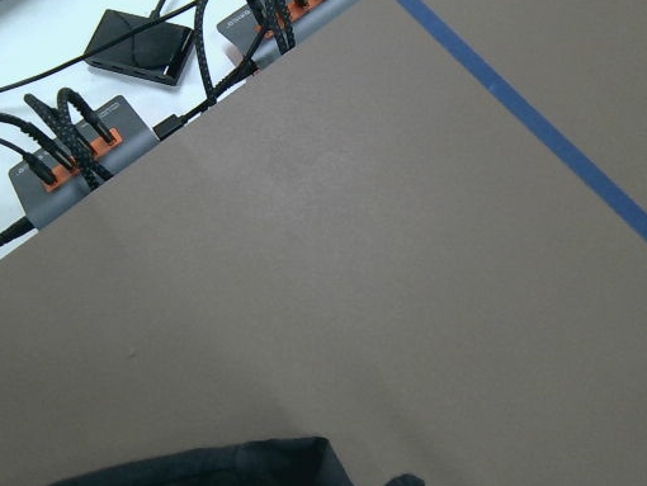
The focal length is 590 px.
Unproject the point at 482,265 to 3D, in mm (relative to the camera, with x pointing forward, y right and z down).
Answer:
(263, 72, 10)

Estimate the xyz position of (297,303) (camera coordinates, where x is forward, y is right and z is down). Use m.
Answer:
(0.264, -0.012, 0.028)

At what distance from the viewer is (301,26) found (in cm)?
39.0

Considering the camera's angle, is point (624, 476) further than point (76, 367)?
No

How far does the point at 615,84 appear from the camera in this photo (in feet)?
0.945

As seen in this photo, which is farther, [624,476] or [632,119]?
[632,119]

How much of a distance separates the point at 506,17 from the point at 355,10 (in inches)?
3.10

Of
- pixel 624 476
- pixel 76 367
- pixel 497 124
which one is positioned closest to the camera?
pixel 624 476

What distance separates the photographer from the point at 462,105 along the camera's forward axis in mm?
291

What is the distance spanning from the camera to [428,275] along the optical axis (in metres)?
0.264

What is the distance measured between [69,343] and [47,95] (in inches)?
9.34

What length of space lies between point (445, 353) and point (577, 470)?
69 millimetres

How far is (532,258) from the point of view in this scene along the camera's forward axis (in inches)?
10.33

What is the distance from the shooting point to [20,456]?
25.1 centimetres

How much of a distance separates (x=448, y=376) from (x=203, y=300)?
11.4cm

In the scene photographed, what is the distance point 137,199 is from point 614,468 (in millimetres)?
241

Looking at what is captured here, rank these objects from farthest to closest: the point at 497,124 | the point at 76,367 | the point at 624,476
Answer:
the point at 497,124 → the point at 76,367 → the point at 624,476

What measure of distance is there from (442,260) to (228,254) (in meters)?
0.098

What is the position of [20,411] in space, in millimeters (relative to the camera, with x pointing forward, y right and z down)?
(257, -132, 74)

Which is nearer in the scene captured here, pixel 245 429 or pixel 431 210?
pixel 245 429

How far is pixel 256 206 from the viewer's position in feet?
0.924

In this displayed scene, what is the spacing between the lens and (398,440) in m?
0.241

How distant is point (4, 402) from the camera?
259 mm
